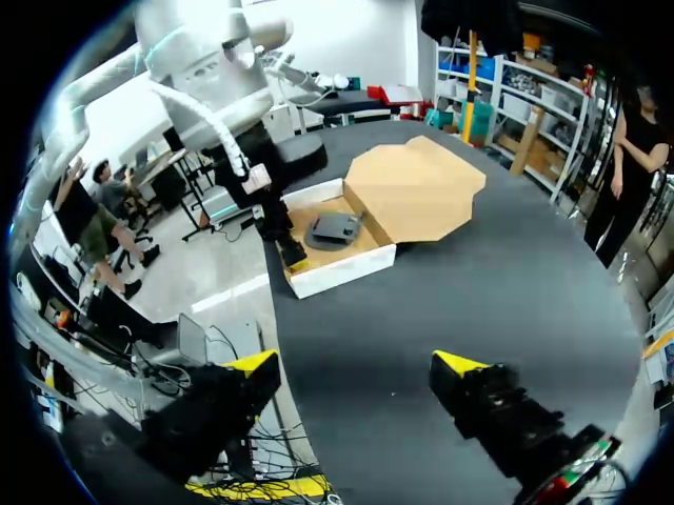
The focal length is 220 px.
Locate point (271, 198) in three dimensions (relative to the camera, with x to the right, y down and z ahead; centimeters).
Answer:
(-8.6, -7.6, 21.5)

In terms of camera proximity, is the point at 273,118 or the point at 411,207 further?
the point at 273,118

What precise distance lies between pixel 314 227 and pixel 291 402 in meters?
0.829

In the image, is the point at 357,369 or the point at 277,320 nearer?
the point at 357,369

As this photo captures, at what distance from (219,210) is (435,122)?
2701mm

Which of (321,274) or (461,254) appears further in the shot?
(461,254)

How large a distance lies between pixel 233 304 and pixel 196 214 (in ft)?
4.626

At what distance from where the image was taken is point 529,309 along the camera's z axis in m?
0.249

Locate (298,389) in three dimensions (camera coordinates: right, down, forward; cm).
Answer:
(-6.1, 13.7, 22.0)

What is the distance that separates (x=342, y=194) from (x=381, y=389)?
0.352 m

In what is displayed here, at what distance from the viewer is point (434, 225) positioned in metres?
0.292

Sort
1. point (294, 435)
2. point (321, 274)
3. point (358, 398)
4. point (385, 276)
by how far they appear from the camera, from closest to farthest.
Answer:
point (358, 398) < point (321, 274) < point (385, 276) < point (294, 435)

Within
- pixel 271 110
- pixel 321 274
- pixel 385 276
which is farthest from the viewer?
pixel 271 110

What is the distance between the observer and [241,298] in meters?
1.205

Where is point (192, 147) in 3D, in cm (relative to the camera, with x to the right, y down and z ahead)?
(-13.5, -10.3, 12.8)

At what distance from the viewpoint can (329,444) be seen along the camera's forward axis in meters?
0.180

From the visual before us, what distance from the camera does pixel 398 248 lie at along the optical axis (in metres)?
0.334

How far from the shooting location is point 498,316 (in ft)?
0.824

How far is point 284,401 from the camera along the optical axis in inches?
32.35

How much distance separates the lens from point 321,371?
0.232 m

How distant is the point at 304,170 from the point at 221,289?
1335 millimetres

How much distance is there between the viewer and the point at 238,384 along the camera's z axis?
0.065m

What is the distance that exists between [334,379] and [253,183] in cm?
22.2
